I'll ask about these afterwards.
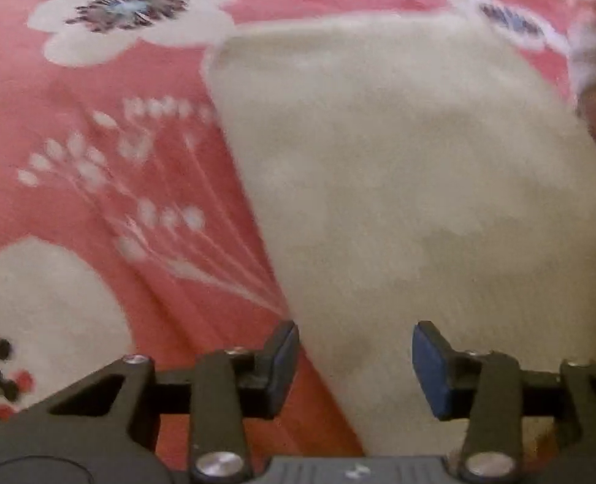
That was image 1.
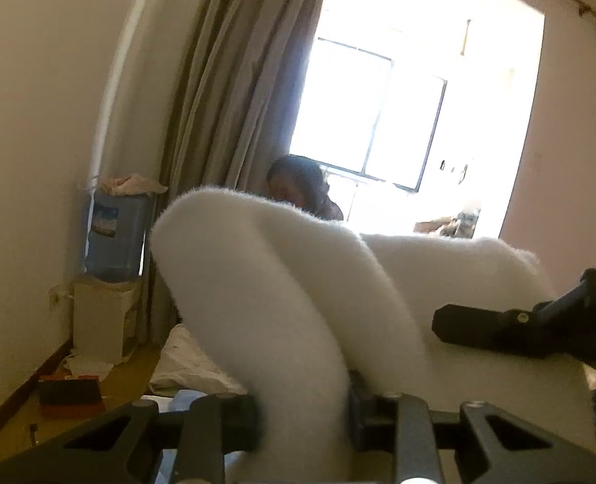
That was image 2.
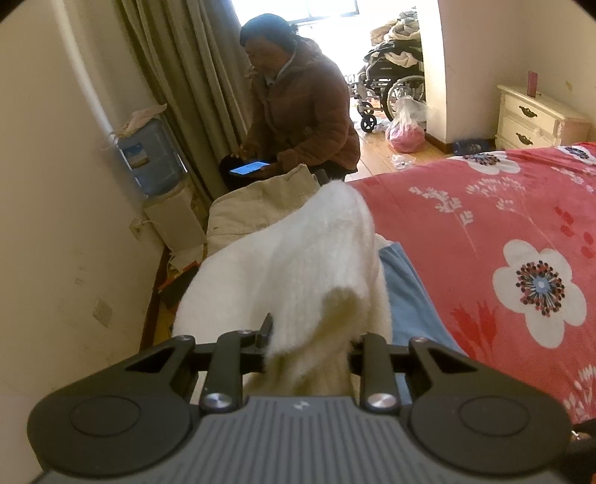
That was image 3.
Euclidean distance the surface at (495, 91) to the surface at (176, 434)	1922mm
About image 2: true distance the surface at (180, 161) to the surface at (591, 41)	2411mm
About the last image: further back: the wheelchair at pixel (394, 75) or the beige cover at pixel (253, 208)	The wheelchair
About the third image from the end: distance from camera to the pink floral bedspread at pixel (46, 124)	263mm
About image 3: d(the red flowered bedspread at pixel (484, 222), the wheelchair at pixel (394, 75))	1599mm
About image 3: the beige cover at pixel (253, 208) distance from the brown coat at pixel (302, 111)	555mm
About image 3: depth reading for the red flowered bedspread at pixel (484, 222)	529mm
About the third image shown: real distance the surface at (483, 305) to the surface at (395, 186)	397mm
